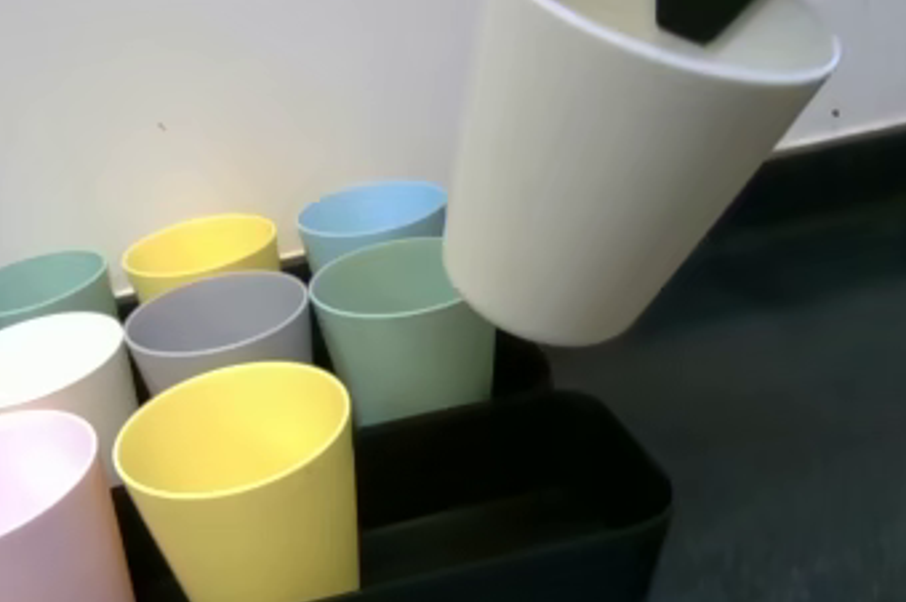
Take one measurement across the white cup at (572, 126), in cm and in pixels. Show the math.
Actual size ≈ 7.1 cm
Edges: (464, 108), (763, 160)
Size in pixels = √((763 − 464)² + (160 − 108)²) = 303 px
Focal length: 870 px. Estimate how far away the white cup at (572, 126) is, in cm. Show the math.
Depth = focal length × actual size ÷ size in pixels = 870 × 7.1 ÷ 303 = 20.4 cm
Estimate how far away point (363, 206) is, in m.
0.441
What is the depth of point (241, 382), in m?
0.296
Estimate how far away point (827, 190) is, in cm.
51.4
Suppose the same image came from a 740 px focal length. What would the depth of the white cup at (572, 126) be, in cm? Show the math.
Depth = focal length × actual size ÷ size in pixels = 740 × 7.1 ÷ 303 = 17.3 cm
